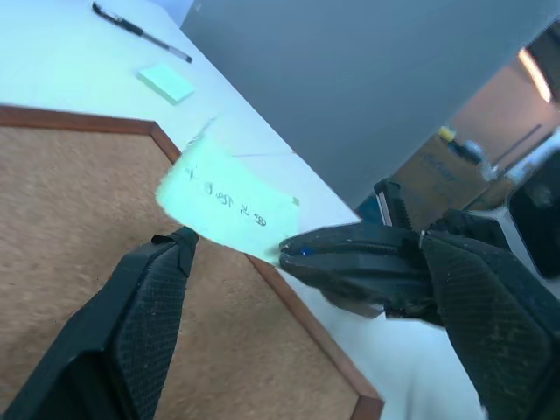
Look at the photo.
Ranking the spot at pixel <403, 247> and the spot at pixel <518, 328> by depth, the farther comes out as the spot at pixel <403, 247>.
As for the spot at pixel <167, 190> and the spot at pixel <393, 257>, the farther away is the spot at pixel <393, 257>.
The camera sees the spot at pixel <100, 253> at a depth of 19.1 cm.
Of the spot at pixel <251, 176> and the spot at pixel <69, 157>, the one nearer the lens is the spot at pixel <251, 176>.
A straight line from the spot at pixel <518, 328> to the spot at pixel <69, 157> would be 25.5 cm long.
